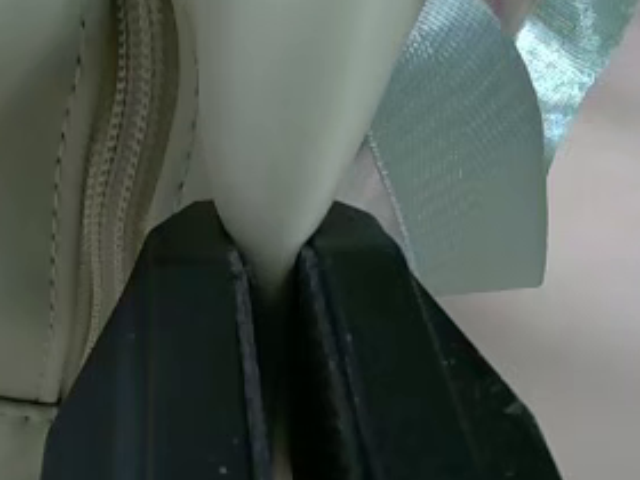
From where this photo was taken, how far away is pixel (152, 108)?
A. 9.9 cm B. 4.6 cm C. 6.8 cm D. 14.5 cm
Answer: A.
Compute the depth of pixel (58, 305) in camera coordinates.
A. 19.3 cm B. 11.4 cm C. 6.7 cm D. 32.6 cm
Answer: B.
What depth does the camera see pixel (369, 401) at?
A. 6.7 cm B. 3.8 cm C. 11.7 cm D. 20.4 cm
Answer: A.
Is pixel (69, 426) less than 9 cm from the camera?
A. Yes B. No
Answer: A.
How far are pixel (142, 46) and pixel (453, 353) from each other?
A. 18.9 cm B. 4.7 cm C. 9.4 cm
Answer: B.
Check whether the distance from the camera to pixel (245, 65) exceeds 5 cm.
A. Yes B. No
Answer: A.
